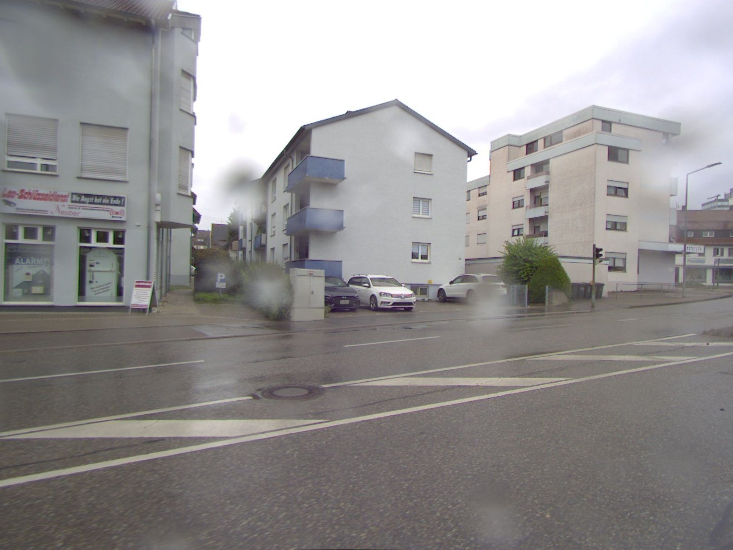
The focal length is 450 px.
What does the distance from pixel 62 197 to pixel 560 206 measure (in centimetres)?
3827

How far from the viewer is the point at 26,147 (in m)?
13.8

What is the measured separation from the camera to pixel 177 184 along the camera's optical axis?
16837 mm

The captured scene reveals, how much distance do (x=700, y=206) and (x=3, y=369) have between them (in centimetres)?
9895

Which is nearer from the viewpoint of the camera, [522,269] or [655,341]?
[655,341]

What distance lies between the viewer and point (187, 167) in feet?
56.8

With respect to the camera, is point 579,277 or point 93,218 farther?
point 579,277

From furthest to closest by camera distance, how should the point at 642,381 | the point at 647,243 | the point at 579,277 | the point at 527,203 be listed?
the point at 527,203 > the point at 647,243 > the point at 579,277 > the point at 642,381

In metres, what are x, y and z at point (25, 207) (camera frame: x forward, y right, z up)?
(13.54, -10.50, 1.98)

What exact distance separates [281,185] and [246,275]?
12173mm

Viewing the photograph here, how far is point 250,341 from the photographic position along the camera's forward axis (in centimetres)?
977

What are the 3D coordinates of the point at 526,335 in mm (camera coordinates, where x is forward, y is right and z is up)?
(11095, 3867, -1415)

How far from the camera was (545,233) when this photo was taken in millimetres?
42456

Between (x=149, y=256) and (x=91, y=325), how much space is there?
435 cm

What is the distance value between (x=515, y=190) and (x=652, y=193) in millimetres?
12106

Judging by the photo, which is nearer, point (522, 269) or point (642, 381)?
point (642, 381)

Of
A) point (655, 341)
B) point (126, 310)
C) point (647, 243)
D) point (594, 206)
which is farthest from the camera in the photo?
point (647, 243)

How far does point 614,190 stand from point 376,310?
32975 millimetres

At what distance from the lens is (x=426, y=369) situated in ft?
91.4

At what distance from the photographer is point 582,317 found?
53.4 ft

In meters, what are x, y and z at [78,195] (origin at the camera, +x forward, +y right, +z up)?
(14.09, -9.21, 2.44)

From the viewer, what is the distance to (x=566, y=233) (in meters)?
40.3

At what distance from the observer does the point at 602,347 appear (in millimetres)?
9608
